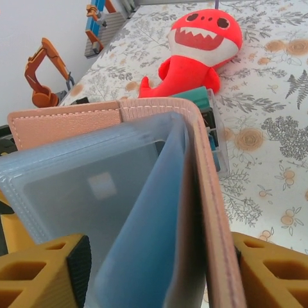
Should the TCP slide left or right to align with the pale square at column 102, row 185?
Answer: Left, judging by the image.
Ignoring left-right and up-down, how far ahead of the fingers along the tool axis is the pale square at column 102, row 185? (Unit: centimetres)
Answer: About 1.3 cm, forward only.
